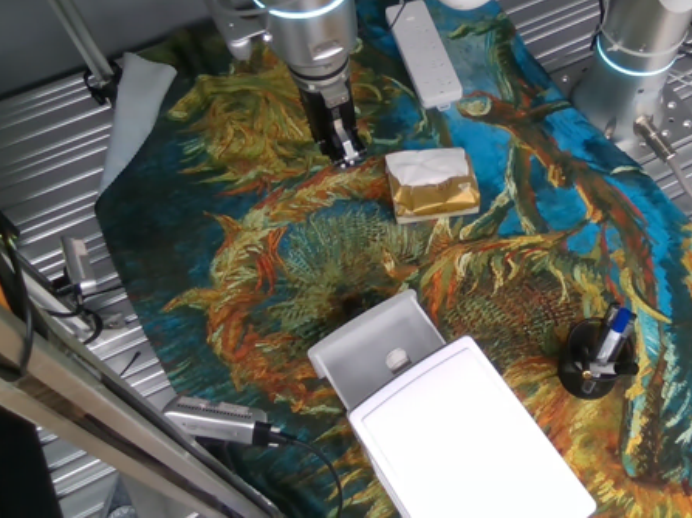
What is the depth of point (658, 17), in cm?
97.6
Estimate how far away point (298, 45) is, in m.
0.713
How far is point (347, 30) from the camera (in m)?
0.730
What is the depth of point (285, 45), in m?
0.717
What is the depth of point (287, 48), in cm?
72.1
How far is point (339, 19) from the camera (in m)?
0.707
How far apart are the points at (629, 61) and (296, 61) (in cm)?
53.9
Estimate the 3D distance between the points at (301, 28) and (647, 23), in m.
0.521
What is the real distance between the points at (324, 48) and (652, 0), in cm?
47.7
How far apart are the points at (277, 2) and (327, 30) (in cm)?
5.8
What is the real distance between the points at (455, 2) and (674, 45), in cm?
51.4
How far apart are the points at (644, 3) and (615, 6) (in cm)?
5.9
